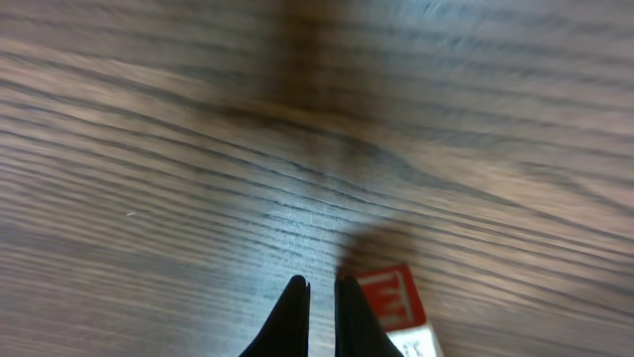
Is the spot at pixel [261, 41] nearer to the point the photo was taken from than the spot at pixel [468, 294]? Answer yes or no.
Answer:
Yes.
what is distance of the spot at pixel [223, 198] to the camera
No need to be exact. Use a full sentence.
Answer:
From the lens, the spot at pixel [223, 198] is about 12 centimetres away.
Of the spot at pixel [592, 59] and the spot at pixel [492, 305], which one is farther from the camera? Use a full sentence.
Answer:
Between the spot at pixel [492, 305] and the spot at pixel [592, 59], the more distant from the lens is the spot at pixel [492, 305].
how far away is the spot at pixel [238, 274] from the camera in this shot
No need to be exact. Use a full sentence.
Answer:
The spot at pixel [238, 274] sits 13 centimetres from the camera.
